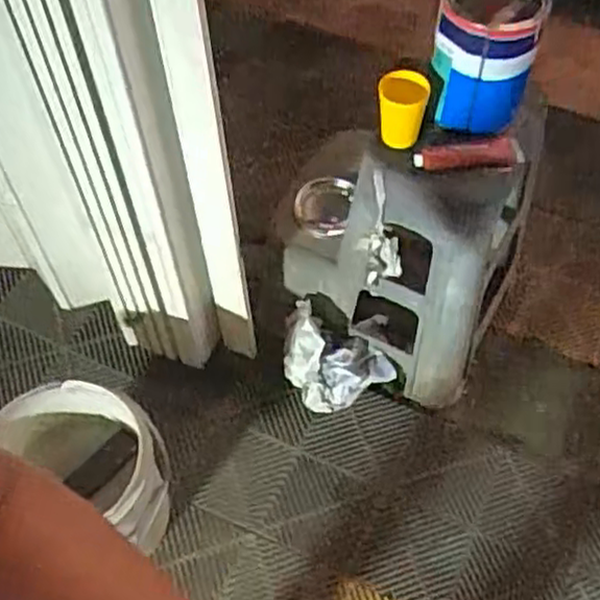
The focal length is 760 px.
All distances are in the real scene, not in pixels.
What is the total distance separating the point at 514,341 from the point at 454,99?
2.269 feet

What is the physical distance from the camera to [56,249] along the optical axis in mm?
1590

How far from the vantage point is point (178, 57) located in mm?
1054

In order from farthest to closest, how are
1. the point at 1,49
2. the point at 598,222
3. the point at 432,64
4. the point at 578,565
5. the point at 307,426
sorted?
the point at 598,222, the point at 307,426, the point at 578,565, the point at 432,64, the point at 1,49

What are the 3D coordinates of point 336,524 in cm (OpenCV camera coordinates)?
(7.5, 46.1, 152.3)

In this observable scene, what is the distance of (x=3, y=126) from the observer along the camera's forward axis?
50.94 inches

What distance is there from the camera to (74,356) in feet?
5.684

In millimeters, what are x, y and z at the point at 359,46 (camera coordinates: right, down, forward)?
(180, -755, 2331)

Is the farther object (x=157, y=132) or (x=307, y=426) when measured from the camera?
(x=307, y=426)

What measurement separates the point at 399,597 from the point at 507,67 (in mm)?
970

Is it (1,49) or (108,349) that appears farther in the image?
(108,349)

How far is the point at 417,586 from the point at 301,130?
1.190 m

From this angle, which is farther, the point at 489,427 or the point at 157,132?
the point at 489,427

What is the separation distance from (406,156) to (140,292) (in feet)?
1.909

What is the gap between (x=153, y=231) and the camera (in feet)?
4.124

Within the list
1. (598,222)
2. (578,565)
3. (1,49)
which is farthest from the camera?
(598,222)

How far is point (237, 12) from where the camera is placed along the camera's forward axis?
2.491 metres

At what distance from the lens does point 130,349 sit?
5.539ft

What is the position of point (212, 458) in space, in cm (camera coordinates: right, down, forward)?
(-19.3, 35.0, 165.3)

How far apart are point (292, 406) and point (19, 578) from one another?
1.267 m

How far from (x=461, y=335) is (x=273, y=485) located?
503 mm

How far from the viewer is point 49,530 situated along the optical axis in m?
0.408

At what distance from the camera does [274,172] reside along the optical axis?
6.732ft
